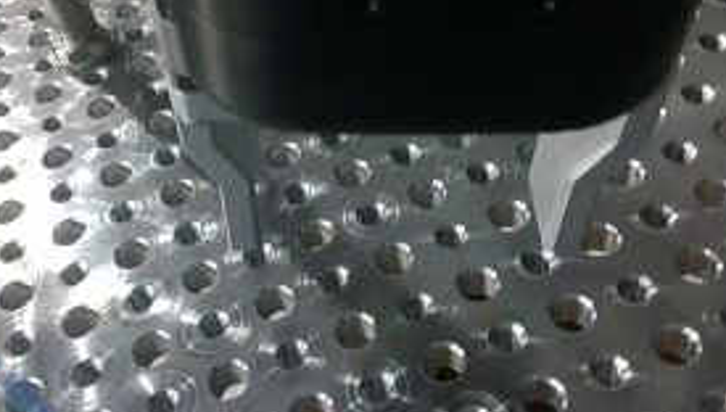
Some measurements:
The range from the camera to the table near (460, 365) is 166 mm.
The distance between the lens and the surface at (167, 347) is 177 mm.
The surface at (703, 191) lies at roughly 181 mm from the camera.
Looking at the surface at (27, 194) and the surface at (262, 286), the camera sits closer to the surface at (262, 286).
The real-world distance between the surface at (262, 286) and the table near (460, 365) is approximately 48 mm.
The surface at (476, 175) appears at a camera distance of 195 mm.
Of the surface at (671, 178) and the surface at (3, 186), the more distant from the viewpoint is the surface at (3, 186).
